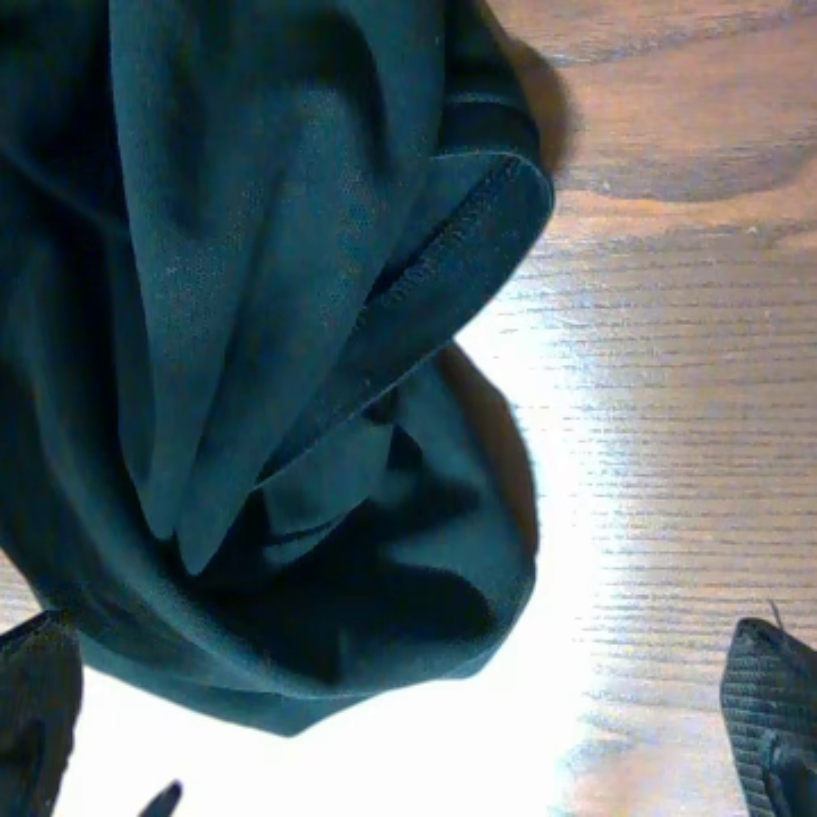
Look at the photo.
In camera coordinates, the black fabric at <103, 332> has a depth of 0.188 m.
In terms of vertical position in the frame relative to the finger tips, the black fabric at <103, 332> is further up.
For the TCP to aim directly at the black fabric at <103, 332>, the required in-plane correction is 0.077 m left and 0.010 m up.
